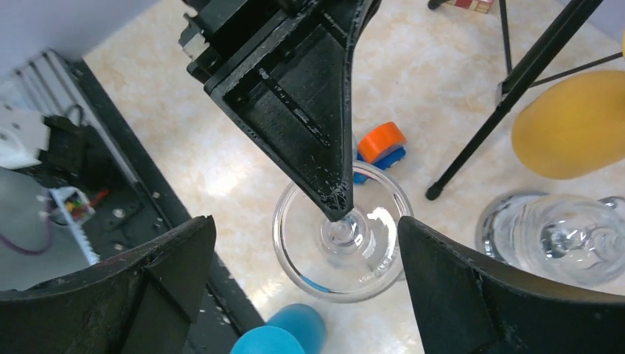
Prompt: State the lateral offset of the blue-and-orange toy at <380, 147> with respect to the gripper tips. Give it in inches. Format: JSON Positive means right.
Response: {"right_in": 3.7}

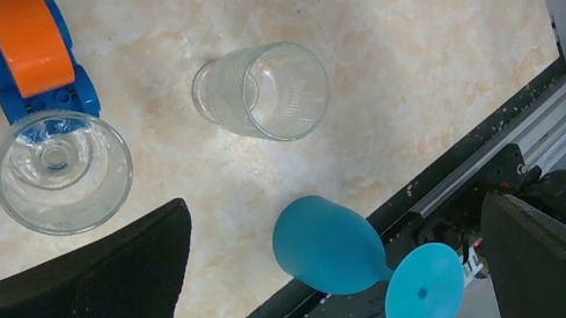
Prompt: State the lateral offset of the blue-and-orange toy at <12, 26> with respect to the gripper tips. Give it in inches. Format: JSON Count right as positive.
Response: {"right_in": -7.4}

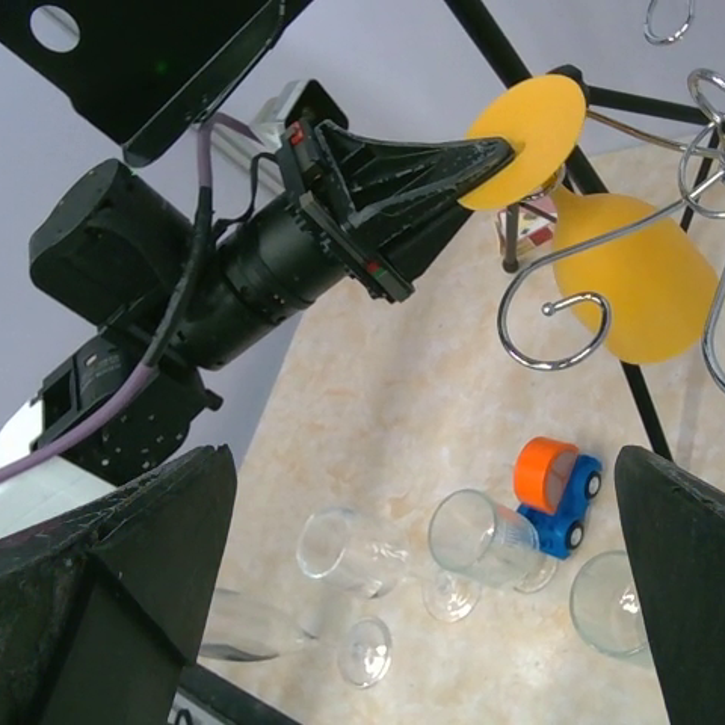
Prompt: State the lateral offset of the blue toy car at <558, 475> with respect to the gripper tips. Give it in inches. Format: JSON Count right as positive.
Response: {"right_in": 4.3}

